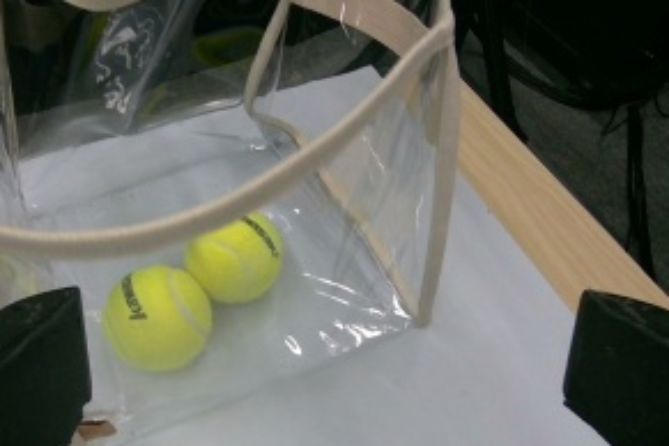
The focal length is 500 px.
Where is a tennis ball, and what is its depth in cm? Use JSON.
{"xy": [157, 304], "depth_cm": 29.3}
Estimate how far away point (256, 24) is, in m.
0.360
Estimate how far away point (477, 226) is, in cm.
40.5
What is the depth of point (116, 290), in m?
0.308
